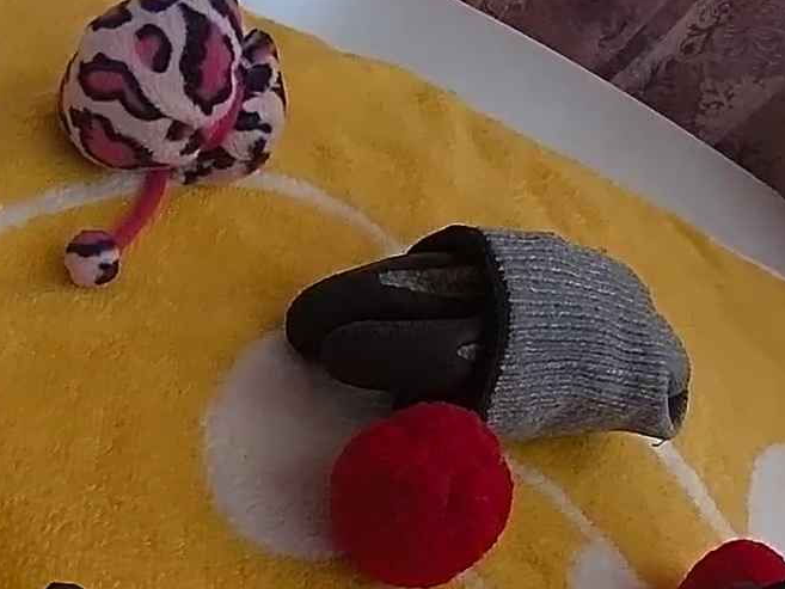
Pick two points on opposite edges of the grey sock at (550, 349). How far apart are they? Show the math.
Real span ~ 5.4 cm
Edge pixels: (550, 235), (551, 435)
Apparent span = sqrt((551 - 550)**2 + (435 - 235)**2) = 200 px
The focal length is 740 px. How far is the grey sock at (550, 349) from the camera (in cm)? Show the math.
Distance = focal length * real span / apparent span = 740 * 5.4 / 200 = 20.0 cm
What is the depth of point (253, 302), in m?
0.19
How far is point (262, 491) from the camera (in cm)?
16.1
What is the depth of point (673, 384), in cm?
21.1
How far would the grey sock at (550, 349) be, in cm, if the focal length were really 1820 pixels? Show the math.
Distance = focal length * real span / apparent span = 1820 * 5.4 / 200 = 49.1 cm
